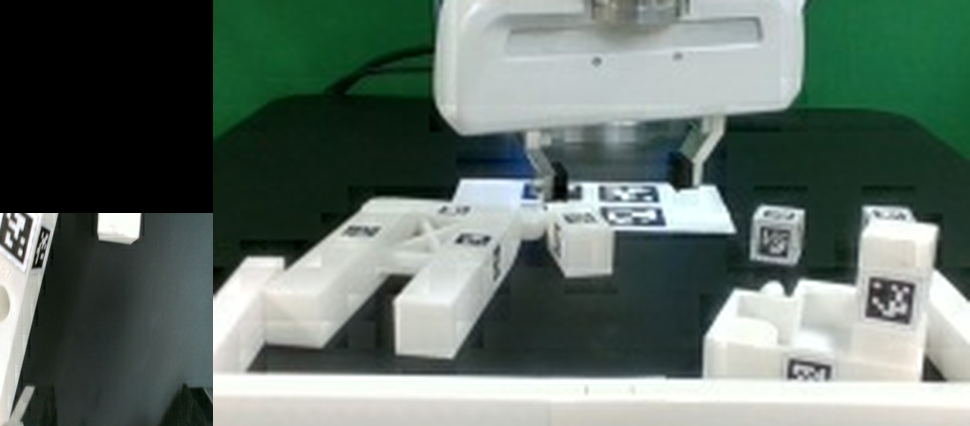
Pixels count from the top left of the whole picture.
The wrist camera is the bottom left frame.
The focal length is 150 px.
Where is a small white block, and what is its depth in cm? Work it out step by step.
Location: (119, 226)
Edges: (97, 228), (140, 228)
Apparent span = 140 − 97 = 43 px
True span ≈ 3.2 cm
Distance = focal length × true span ÷ apparent span = 150 × 3.2 ÷ 43 = 11.2 cm
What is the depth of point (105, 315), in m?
0.149
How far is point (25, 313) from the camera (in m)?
0.116
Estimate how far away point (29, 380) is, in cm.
15.3
